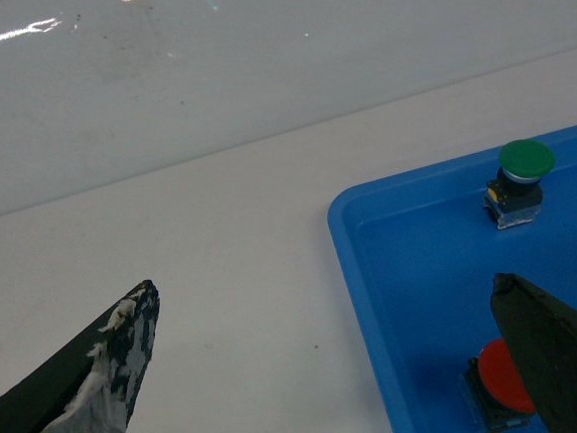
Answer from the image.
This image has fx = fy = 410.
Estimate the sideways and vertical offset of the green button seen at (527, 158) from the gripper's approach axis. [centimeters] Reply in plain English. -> To line the gripper up with the green button seen at (527, 158) in its own frame, it should move 17.1 centimeters right and 5.7 centimeters down.
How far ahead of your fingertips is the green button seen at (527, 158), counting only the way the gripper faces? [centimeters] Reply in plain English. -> The approach-axis offset between the TCP and the green button seen at (527, 158) is 20.7 centimeters.
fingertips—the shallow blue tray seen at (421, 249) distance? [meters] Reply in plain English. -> The distance from the fingertips to the shallow blue tray seen at (421, 249) is 0.281 meters.
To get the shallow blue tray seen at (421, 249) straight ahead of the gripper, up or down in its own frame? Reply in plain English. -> For pointing at the shallow blue tray seen at (421, 249), the required vertical shift in gripper coordinates is down.
